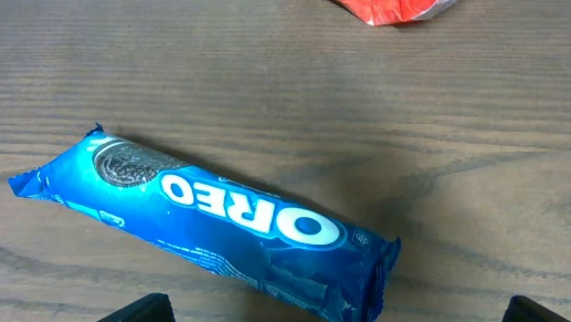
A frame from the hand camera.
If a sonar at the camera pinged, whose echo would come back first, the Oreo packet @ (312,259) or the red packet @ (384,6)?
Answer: the Oreo packet
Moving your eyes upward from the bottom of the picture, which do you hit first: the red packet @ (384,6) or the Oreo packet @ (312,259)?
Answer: the Oreo packet
